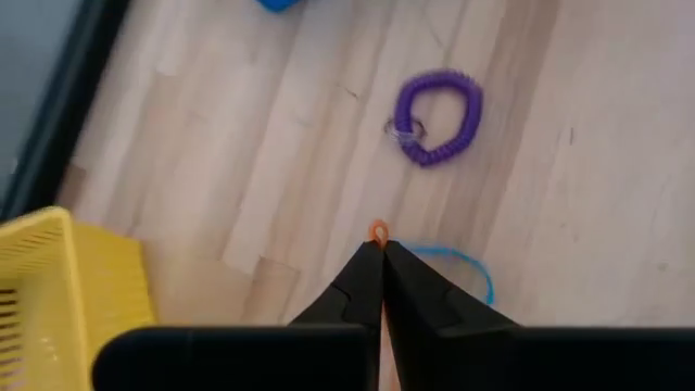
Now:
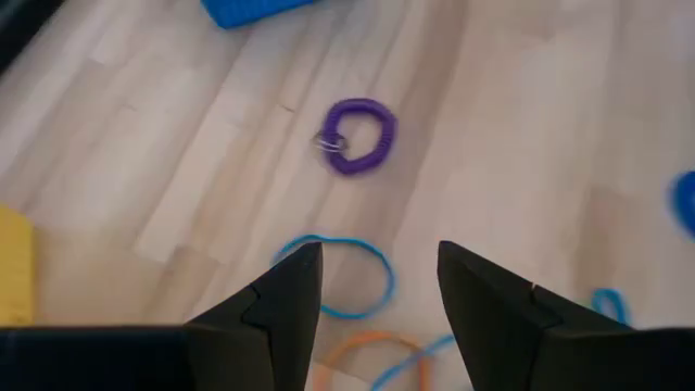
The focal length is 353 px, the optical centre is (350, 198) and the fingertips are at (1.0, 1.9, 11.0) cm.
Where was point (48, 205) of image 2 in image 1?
[147, 223]
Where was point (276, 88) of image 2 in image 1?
[338, 72]
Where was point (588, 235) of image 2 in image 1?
out of view
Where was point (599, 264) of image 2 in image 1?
out of view
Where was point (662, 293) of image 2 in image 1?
out of view
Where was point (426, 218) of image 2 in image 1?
[528, 210]
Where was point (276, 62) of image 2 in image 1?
[336, 40]
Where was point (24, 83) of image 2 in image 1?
[111, 104]
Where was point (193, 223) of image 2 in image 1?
[272, 232]
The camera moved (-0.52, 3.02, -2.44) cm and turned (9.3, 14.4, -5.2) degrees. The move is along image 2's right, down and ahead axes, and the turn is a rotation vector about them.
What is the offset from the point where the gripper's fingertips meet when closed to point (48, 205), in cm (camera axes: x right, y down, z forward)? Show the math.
In image 1: (147, 223)
Lens distortion: small
Without the rotation = (147, 223) rotated by (-9.3, -14.4, 5.2) degrees = (-7, 266)
Parallax in y = 266 − 205 = 61 px
Pixels from centre = 266 − 198 = 68 px
Depth = (focal length × move down − pixels from centre × move ahead) ÷ parallax = (353 × 3.02 − 68 × (-2.44)) ÷ 61 = (1066.06 − (-165.92)) ÷ 61 = 1231.98 ÷ 61 = 20.2 cm
Right of the camera ≈ -17.5 cm
Down from the camera ≈ 0.4 cm
Offset = (right, down, depth) − fingertips = (-17.5, 0.4, 20.2) − (1.0, 1.9, 11.0) = (-18.5, -1.5, 9.2) cm
Between the fingers? no
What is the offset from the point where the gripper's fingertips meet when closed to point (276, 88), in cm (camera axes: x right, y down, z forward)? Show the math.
In image 1: (338, 72)
Lens distortion: small
Without the rotation = (338, 72) rotated by (-9.3, -14.4, 5.2) degrees = (258, 126)
Parallax in y = 126 − 88 = 38 px
Pixels from centre = 126 − 198 = -72 px
Depth = (focal length × move down − pixels from centre × move ahead) ÷ parallax = (353 × 3.02 − (-72) × (-2.44)) ÷ 38 = (1066.06 − 175.68) ÷ 38 = 890.38 ÷ 38 = 23.4 cm
Right of the camera = (x − centre x) × depth ÷ focal length = (276 − 350) × 23.4 ÷ 353 = -4.9 cm
Down from the camera = (y − centre y) × depth ÷ focal length = (88 − 198) × 23.4 ÷ 353 = -7.3 cm
Offset = (right, down, depth) − fingertips = (-4.9, -7.3, 23.4) − (1.0, 1.9, 11.0) = (-5.9, -9.2, 12.4) cm
Between the fingers? no
